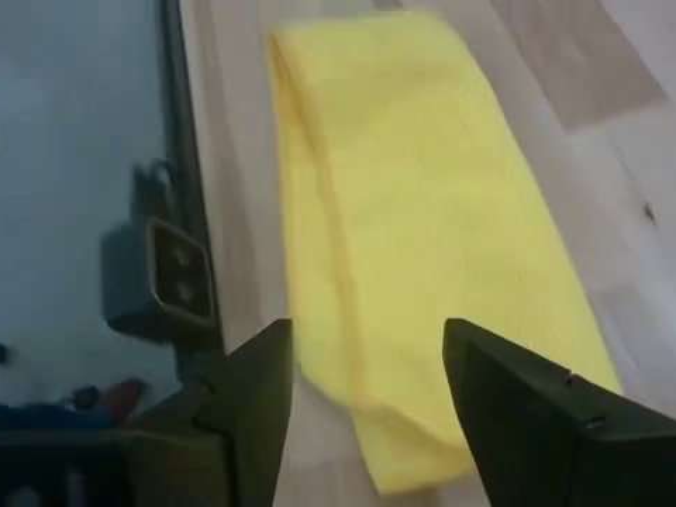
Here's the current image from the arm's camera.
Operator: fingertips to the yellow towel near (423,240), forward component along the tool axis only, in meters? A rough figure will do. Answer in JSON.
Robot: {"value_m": 0.09}
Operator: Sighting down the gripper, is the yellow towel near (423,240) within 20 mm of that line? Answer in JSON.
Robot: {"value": false}
